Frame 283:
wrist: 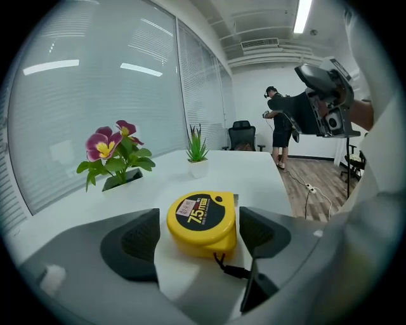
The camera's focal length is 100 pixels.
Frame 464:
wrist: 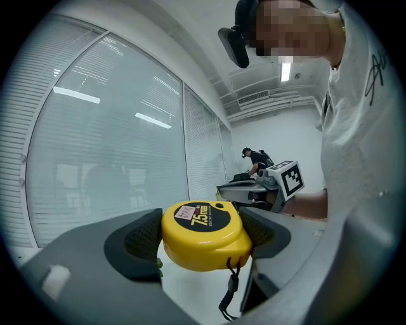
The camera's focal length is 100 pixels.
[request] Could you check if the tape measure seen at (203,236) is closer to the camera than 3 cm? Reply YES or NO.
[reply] NO
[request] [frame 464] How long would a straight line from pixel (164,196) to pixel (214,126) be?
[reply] Roughly 153.1 cm
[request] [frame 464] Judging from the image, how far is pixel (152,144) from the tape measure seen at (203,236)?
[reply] Roughly 69.9 cm
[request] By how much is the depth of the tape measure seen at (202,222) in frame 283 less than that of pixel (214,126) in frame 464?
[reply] 167.1 cm
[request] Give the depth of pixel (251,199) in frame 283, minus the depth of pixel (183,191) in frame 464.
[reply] -67.5 cm
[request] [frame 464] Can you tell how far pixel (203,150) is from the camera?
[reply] Roughly 123.6 cm
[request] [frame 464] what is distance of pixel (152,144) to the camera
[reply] Roughly 63.5 cm
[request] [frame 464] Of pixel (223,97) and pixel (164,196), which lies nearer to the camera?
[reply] Pixel (164,196)
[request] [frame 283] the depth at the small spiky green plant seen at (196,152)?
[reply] Roughly 24.5 cm
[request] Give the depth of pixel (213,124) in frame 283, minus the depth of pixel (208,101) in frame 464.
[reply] -42.2 cm
